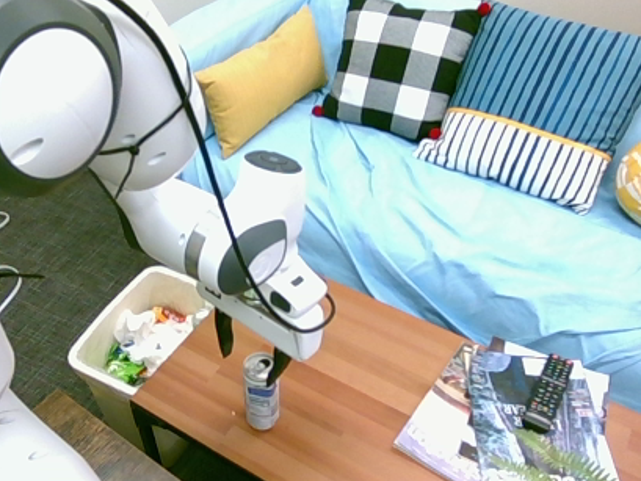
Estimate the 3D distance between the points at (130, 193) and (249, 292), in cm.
21.5
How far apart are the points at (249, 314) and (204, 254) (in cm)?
20.2
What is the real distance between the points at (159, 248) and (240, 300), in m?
0.181
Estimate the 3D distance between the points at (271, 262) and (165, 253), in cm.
12.0
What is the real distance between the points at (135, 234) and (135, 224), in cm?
1.6
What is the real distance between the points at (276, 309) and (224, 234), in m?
0.167
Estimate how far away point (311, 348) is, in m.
0.813
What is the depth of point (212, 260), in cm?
66.6
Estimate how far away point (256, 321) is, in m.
0.850
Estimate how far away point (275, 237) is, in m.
0.687
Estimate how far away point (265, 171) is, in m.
0.694
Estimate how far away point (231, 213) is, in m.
0.675
